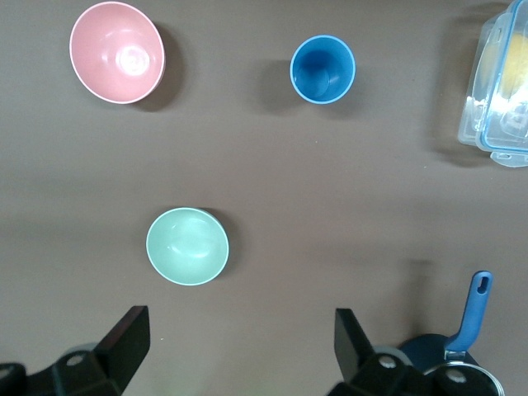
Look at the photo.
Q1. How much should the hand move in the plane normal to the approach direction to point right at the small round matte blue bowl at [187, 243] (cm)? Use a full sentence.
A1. To center the small round matte blue bowl at [187, 243] on the tool axis, the gripper moves 12.3 centimetres to the left and 6.4 centimetres down.

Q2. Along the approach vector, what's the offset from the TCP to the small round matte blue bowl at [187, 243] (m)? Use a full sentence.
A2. The forward distance from the fingertips along the approach axis to the small round matte blue bowl at [187, 243] is 0.393 metres.

